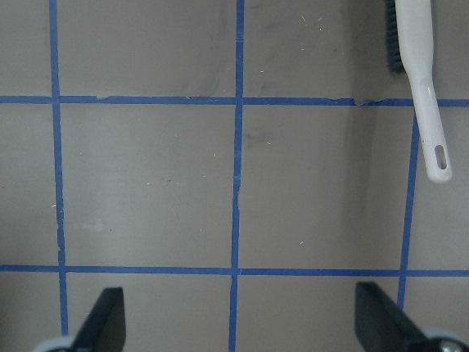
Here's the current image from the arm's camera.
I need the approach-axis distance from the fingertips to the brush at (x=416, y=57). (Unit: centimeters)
29.9 cm or so.
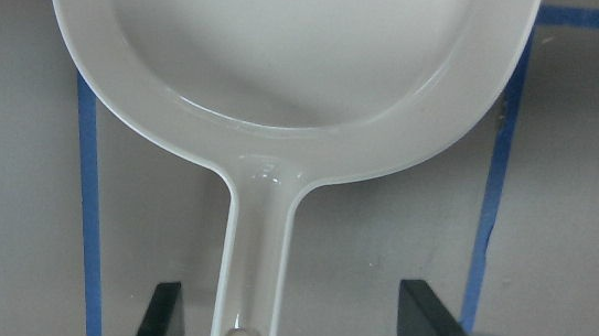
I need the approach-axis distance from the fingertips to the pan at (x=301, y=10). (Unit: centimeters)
13.8 cm or so.
